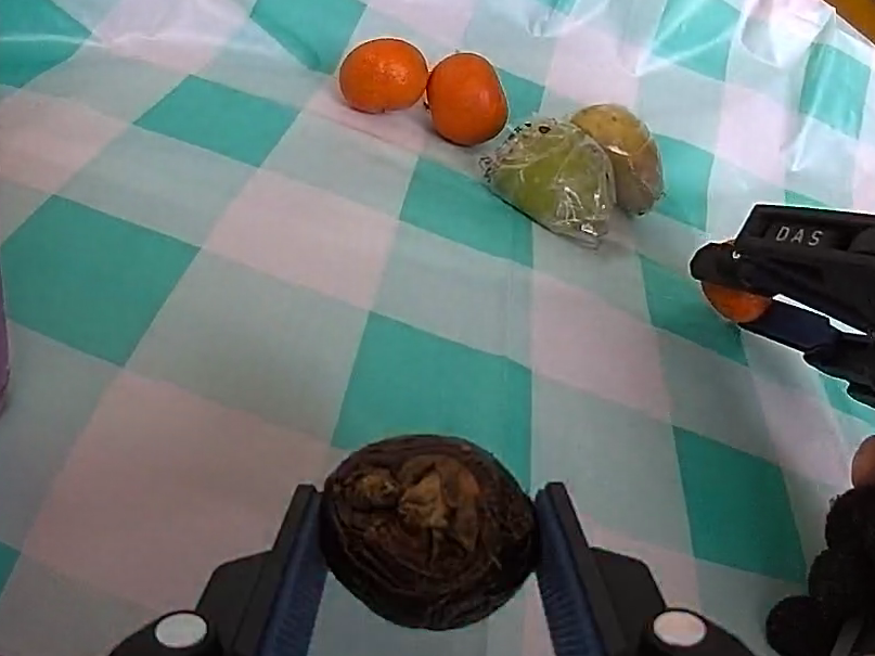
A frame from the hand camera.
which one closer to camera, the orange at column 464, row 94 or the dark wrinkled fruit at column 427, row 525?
the dark wrinkled fruit
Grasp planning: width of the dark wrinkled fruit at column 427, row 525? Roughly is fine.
4 cm
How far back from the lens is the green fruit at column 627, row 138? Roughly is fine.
30 cm
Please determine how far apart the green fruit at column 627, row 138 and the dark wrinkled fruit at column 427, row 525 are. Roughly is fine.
25 cm
